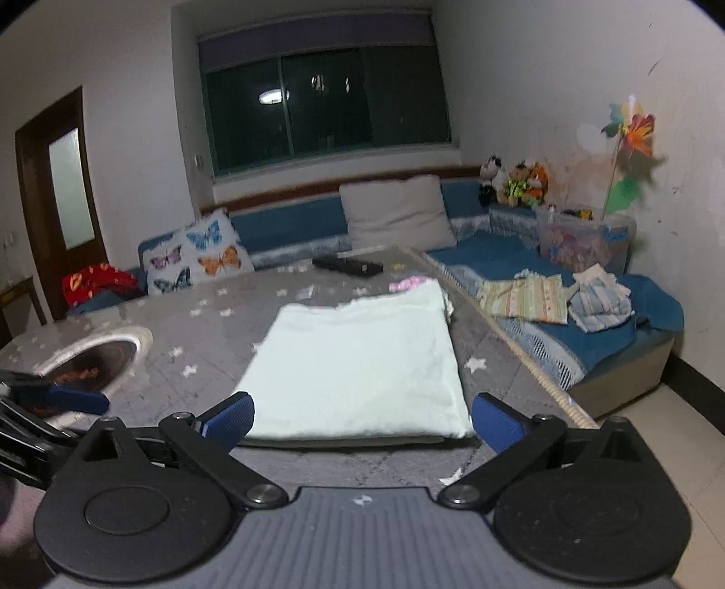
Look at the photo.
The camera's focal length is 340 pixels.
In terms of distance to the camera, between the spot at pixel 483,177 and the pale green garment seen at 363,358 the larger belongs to the spot at pixel 483,177.
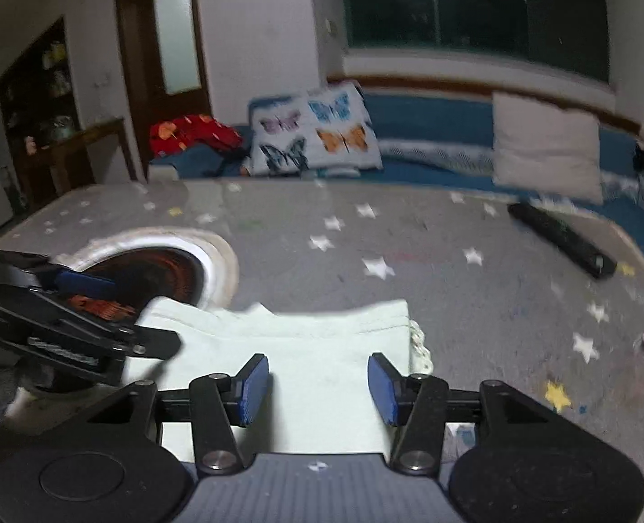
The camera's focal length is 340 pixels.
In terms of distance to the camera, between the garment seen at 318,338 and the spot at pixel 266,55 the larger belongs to the spot at pixel 266,55.
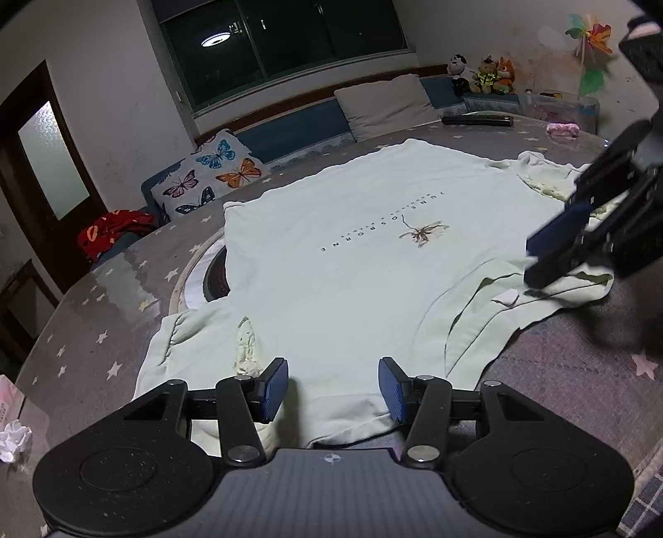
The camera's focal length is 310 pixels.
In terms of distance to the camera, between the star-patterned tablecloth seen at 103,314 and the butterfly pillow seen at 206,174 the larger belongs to the butterfly pillow.
